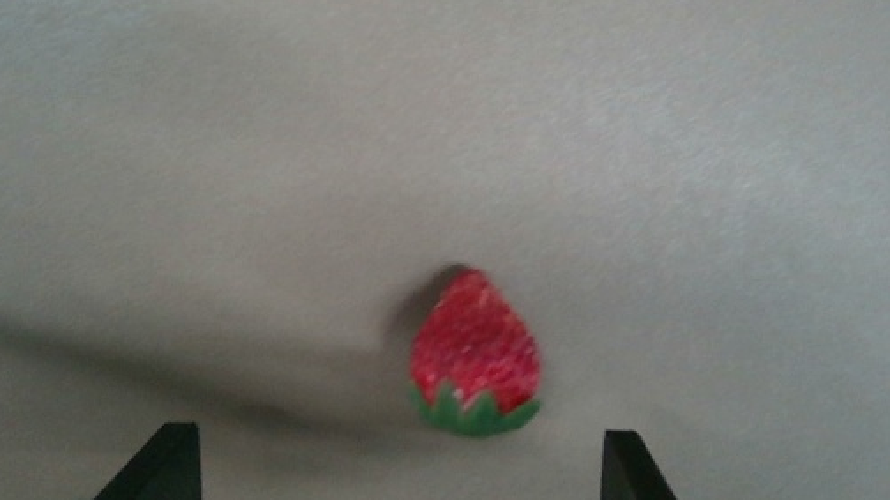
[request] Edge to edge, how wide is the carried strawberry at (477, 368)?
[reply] 2.7 cm.
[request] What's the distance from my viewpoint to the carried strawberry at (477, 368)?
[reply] 14.4 cm.
